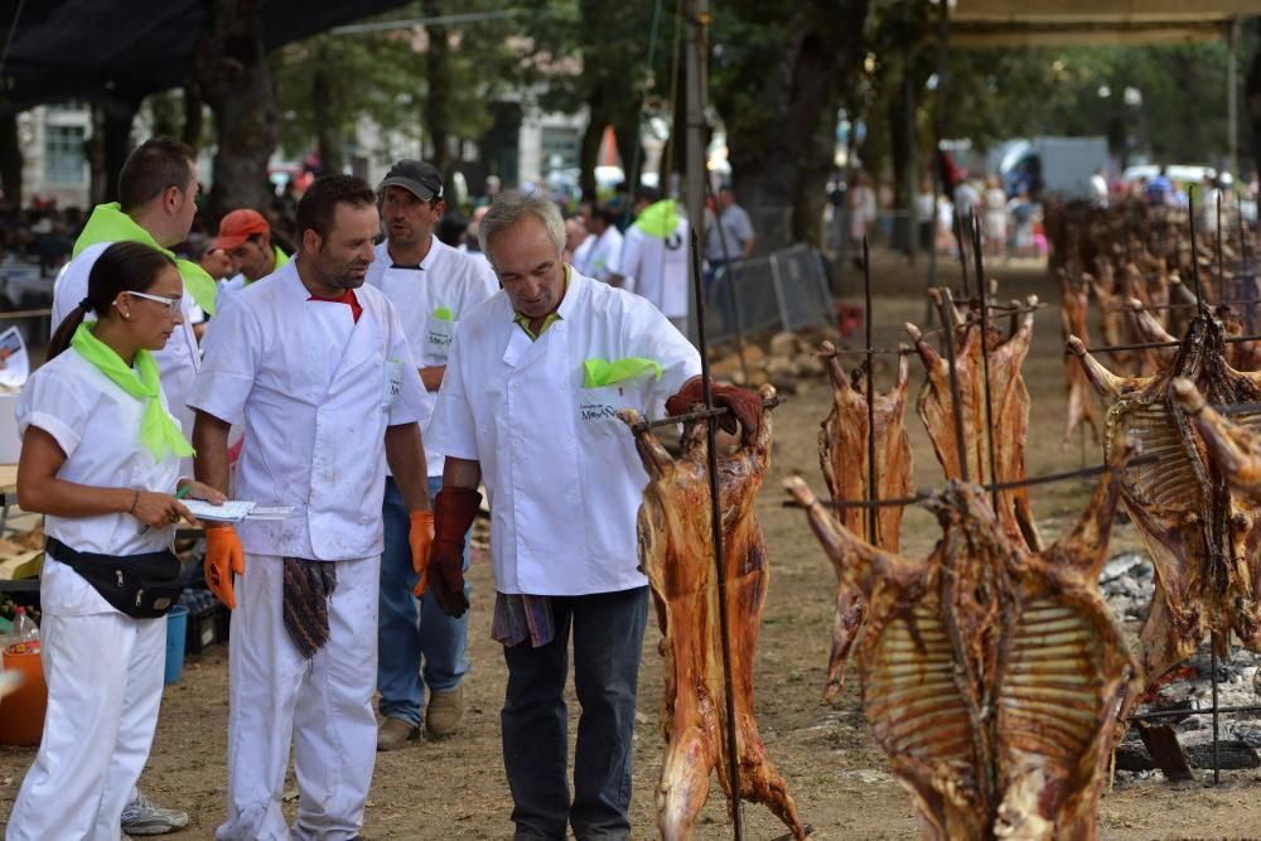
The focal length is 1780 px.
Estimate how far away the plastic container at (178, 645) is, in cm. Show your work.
Opposite edges: (178, 605), (175, 683)
Physical size ≈ 35.6 cm
Apparent size = sqrt((178 - 175)^2 + (683 - 605)^2) = 78 px
Depth = focal length * physical size / apparent size = 1780 * 35.6 / 78 = 812.4 cm
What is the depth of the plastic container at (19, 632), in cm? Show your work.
Opposite edges: (18, 609), (18, 647)
Physical size ≈ 15.9 cm
Apparent size = 647 - 609 = 38 px
Depth = focal length * physical size / apparent size = 1780 * 15.9 / 38 = 744.8 cm
